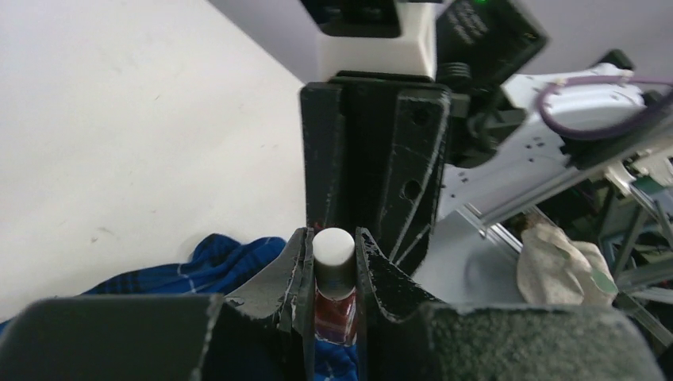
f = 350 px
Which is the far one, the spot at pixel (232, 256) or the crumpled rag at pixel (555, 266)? the crumpled rag at pixel (555, 266)
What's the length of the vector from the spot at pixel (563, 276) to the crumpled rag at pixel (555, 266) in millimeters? 25 millimeters
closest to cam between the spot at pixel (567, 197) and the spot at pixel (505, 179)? the spot at pixel (505, 179)
